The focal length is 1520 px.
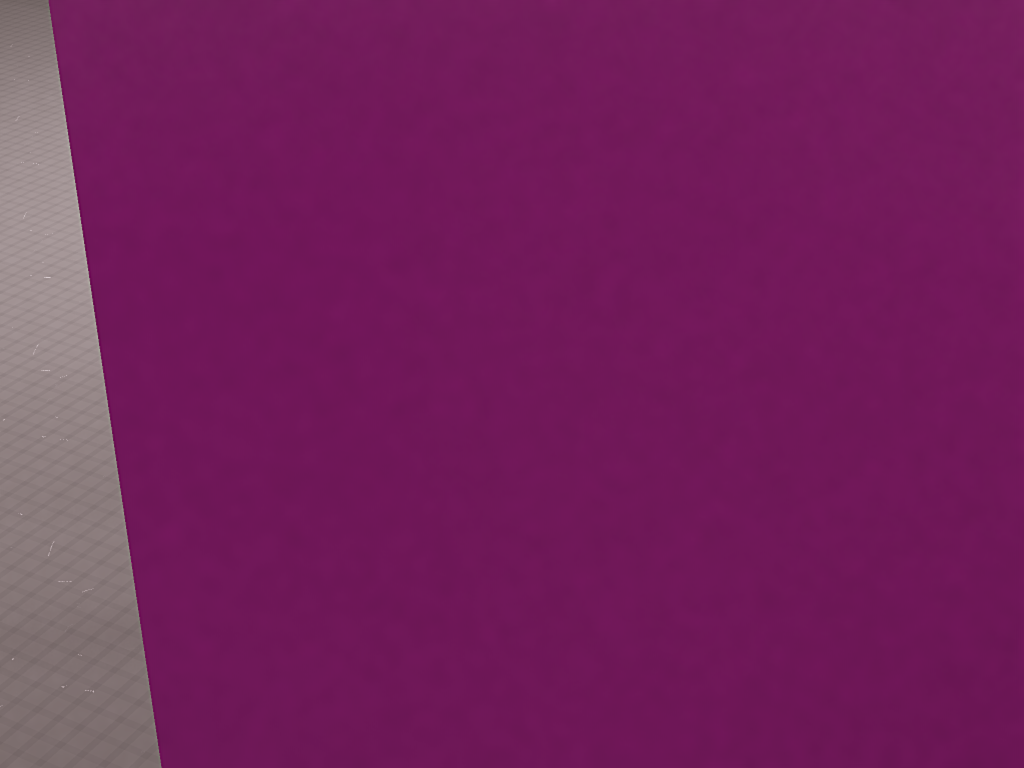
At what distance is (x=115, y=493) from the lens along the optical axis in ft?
3.22

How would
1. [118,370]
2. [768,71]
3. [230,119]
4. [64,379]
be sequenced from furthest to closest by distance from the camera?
[64,379], [118,370], [230,119], [768,71]

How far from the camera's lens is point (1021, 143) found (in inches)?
9.17

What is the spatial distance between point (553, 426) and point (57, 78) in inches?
61.64

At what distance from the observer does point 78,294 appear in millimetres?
1235

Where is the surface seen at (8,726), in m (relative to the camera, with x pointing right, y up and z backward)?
(-0.262, -0.178, -0.791)

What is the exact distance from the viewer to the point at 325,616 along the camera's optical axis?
12.79 inches

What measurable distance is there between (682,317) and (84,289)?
3.450 ft

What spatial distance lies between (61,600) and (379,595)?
2.029 ft

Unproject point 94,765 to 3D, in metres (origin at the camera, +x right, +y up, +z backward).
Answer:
(-0.211, -0.192, -0.766)

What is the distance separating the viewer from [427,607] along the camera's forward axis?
0.32 m

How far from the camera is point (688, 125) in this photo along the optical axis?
248 mm

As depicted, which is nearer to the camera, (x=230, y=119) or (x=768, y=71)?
(x=768, y=71)

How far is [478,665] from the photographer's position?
0.32m

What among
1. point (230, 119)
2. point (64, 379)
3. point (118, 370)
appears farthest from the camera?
point (64, 379)

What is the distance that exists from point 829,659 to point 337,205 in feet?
0.41

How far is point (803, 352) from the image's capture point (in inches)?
10.27

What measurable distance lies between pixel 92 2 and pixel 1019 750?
0.720 ft

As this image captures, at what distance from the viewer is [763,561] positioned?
28.4 centimetres

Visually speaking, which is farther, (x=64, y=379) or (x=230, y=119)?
(x=64, y=379)

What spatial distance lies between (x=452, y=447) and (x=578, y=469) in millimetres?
25

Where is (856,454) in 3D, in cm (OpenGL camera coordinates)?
(6.1, -1.2, -26.7)
